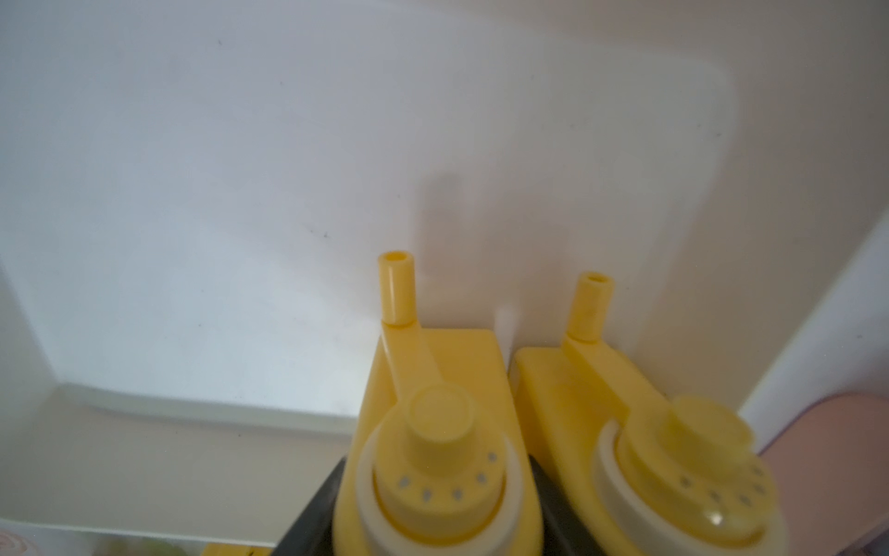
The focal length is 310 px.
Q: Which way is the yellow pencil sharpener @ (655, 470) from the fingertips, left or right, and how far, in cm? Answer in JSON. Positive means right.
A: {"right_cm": 4.7}
